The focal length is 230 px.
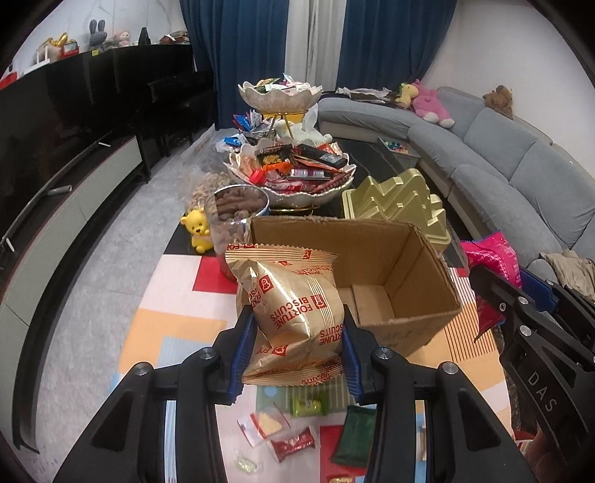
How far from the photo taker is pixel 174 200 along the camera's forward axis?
1258 mm

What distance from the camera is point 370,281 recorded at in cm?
37.9

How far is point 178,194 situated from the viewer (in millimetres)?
1296

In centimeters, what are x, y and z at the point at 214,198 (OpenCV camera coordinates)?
(-12.9, -8.6, 34.4)

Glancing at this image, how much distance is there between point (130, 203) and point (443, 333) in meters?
1.720

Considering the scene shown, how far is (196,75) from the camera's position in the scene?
1.486m

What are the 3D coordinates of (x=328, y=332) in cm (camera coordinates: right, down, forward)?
(1.3, 3.2, 8.9)

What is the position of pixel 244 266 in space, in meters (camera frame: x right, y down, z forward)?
(-0.023, 0.007, 0.104)

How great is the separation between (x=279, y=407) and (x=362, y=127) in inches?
73.82

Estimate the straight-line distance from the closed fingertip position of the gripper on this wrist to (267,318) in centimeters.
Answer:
3.8

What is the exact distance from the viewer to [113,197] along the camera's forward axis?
1.043 m

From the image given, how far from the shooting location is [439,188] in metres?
1.229

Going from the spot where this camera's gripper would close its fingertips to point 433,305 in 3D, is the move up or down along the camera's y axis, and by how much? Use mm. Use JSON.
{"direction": "down", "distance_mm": 33}

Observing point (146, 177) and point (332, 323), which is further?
point (146, 177)

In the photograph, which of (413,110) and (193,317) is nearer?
(193,317)

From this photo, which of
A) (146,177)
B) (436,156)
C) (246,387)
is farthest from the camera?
(146,177)

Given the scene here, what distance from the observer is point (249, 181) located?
16.87 inches

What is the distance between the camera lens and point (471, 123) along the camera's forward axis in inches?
52.39

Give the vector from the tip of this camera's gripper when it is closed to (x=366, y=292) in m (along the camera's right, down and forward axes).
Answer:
(0.122, 0.034, 0.245)

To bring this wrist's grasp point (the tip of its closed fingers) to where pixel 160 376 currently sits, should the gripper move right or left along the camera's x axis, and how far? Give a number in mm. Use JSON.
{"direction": "left", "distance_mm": 47}

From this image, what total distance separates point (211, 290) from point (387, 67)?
273.2 cm

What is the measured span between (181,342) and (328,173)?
41.0 cm

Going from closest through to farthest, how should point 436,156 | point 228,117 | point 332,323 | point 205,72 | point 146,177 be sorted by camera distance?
point 332,323 → point 436,156 → point 146,177 → point 205,72 → point 228,117

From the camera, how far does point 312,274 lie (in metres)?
0.108

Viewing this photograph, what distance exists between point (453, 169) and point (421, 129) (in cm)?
58.9

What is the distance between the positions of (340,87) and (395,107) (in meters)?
0.676
